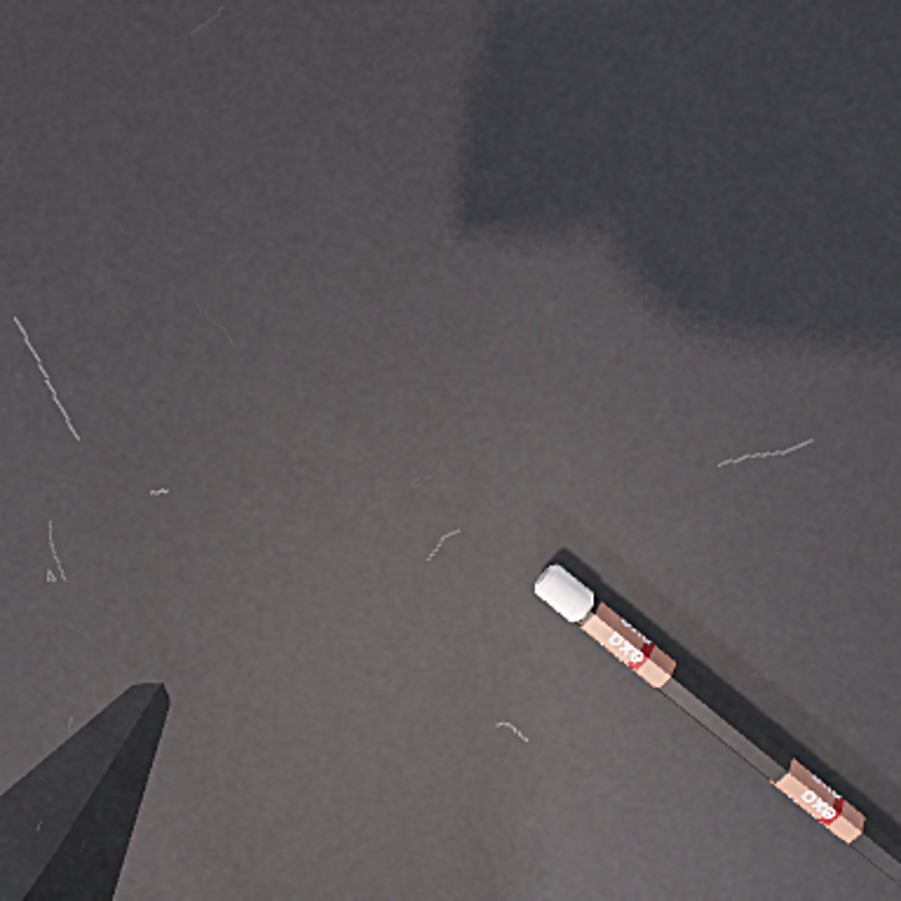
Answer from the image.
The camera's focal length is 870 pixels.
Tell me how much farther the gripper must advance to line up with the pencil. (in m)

0.047 m

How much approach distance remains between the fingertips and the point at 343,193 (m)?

0.103 m

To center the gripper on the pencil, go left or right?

right

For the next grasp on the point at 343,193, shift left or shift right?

left

